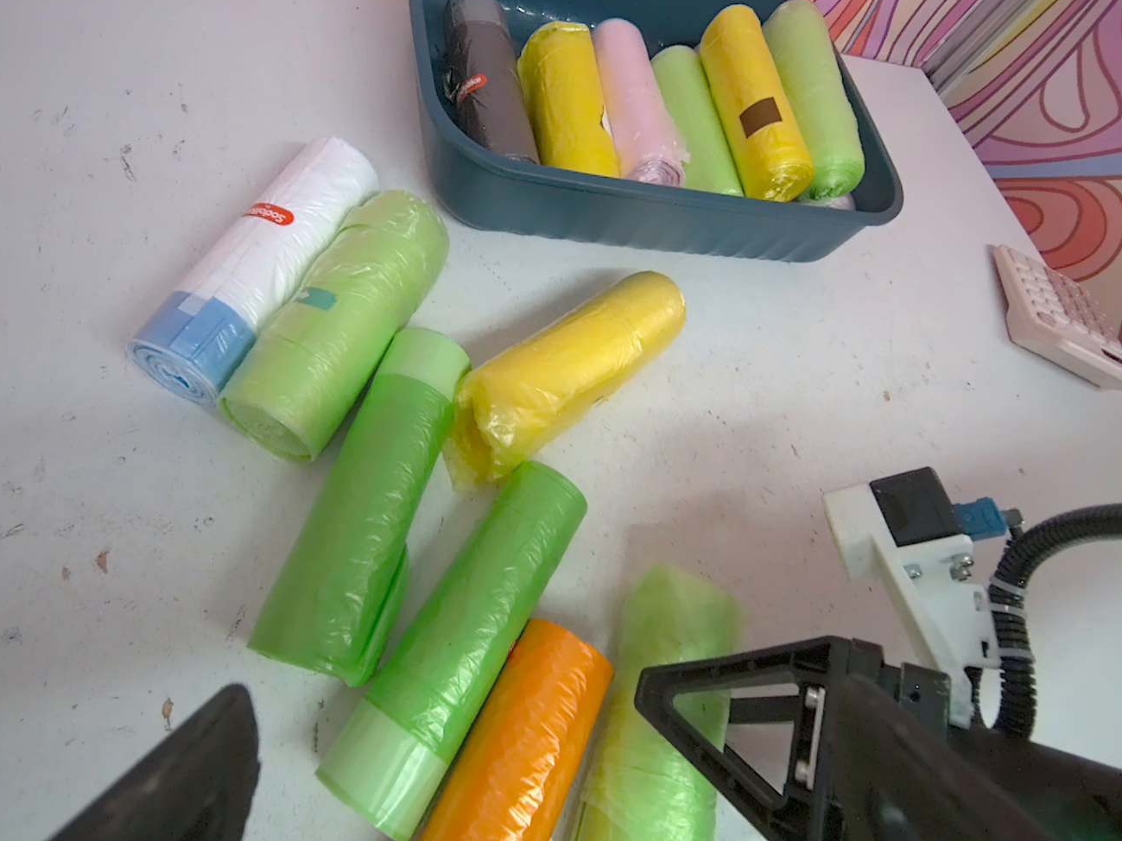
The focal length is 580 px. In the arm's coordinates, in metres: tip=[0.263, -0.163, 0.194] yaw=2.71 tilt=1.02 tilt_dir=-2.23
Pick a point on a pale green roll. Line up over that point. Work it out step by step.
Pale green roll: pixel (647, 798)
Where the gripper would land: (401, 731)
Offset right in the image ≈ 0.097 m
Offset up in the image ≈ -0.021 m
Image right, in the arm's axes = (cos(yaw), sin(yaw)) = (cos(2.71), sin(2.71)) = (-0.908, 0.418)
Image up, in the arm's axes = (-sin(yaw), cos(yaw)) = (-0.418, -0.908)
Move = offset right × image right + offset up × image up = 0.097 × (-0.908, 0.418) + (-0.021) × (-0.418, -0.908) = (-0.079, 0.060) m
New position = tip + move = (0.263, -0.163) + (-0.079, 0.060) = (0.184, -0.103) m
Distance to move = √((-0.079)² + 0.060²) = 0.099 m
Lined up to begin with (within 0.02 m)? 0.099 ≥ 0.02, so no
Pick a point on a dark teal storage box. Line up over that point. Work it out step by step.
Dark teal storage box: pixel (602, 226)
Where the gripper would land: (401, 731)
Offset right in the image ≈ 0.095 m
Offset up in the image ≈ 0.258 m
Image right, in the arm's axes = (cos(yaw), sin(yaw)) = (cos(2.71), sin(2.71)) = (-0.908, 0.418)
Image up, in the arm's axes = (-sin(yaw), cos(yaw)) = (-0.418, -0.908)
Move = offset right × image right + offset up × image up = 0.095 × (-0.908, 0.418) + 0.258 × (-0.418, -0.908) = (-0.194, -0.195) m
New position = tip + move = (0.263, -0.163) + (-0.194, -0.195) = (0.069, -0.358) m
Distance to move = √((-0.194)² + (-0.195)²) = 0.275 m
Lined up to begin with (within 0.02 m)? 0.275 ≥ 0.02, so no
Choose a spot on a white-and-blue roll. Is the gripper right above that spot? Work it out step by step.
White-and-blue roll: pixel (261, 268)
Where the gripper would land: (401, 731)
Offset right in the image ≈ -0.084 m
Offset up in the image ≈ 0.176 m
Image right, in the arm's axes = (cos(yaw), sin(yaw)) = (cos(2.71), sin(2.71)) = (-0.908, 0.418)
Image up, in the arm's axes = (-sin(yaw), cos(yaw)) = (-0.418, -0.908)
Move = offset right × image right + offset up × image up = -0.084 × (-0.908, 0.418) + 0.176 × (-0.418, -0.908) = (0.003, -0.195) m
New position = tip + move = (0.263, -0.163) + (0.003, -0.195) = (0.266, -0.358) m
Distance to move = √(0.003² + (-0.195)²) = 0.195 m
Lined up (within 0.02 m)? 0.195 ≥ 0.02, so no
